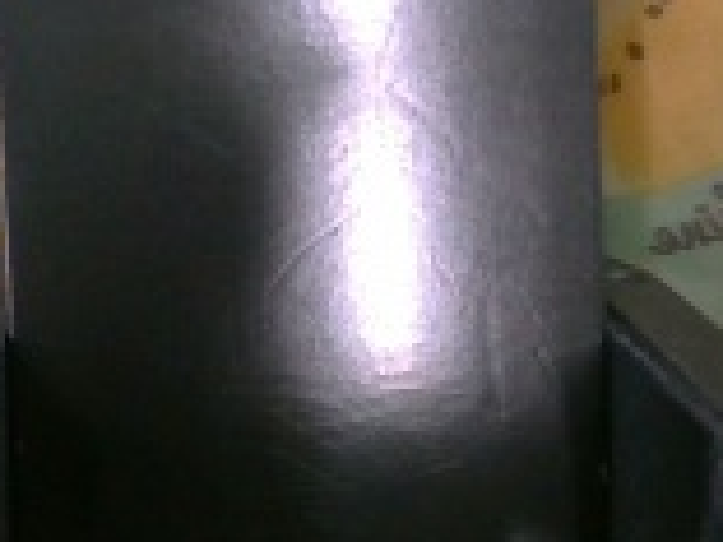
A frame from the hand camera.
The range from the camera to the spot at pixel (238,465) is 3.3 in.
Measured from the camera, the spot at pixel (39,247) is 3.2 in away.
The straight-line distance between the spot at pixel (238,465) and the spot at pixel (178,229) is 0.8 in.
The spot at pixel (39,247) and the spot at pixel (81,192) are 0.2 in apart.
